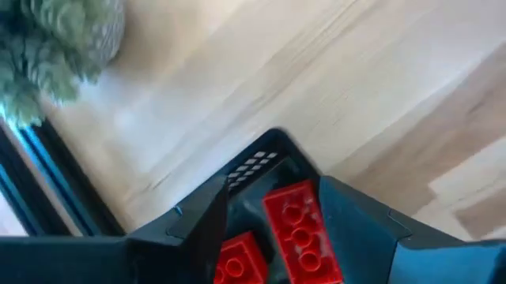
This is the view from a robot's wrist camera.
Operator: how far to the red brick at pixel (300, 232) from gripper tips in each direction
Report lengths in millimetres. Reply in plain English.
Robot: 20 millimetres right, 56 millimetres down and 41 millimetres forward to reach the red brick at pixel (300, 232).
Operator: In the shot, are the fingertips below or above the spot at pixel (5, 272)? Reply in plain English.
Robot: The fingertips appear above the spot at pixel (5, 272) in the shot.
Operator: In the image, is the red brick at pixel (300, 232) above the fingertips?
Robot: No.
